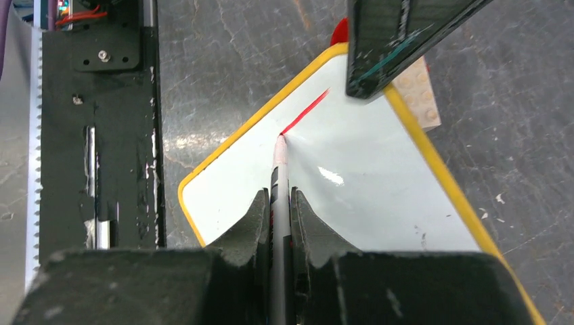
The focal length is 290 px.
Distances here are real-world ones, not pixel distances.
How far are pixel (x=331, y=214) and pixel (x=467, y=158) from each other?
Approximately 20.7 centimeters.
Is pixel (x=177, y=198) farther from the camera than pixel (x=331, y=214), or is it the other way around?
Pixel (x=177, y=198).
Work out how far pixel (x=173, y=105) is from the camera's viewpoint.
Approximately 31.1 centimeters.
For this image, determine the depth of pixel (x=545, y=58).
Approximately 33.1 centimeters.
Camera-to-pixel (x=467, y=158) range?
Approximately 31.3 centimeters.
What is the direct line distance between pixel (x=51, y=77) and pixel (x=134, y=104)?
Approximately 9.1 centimeters.
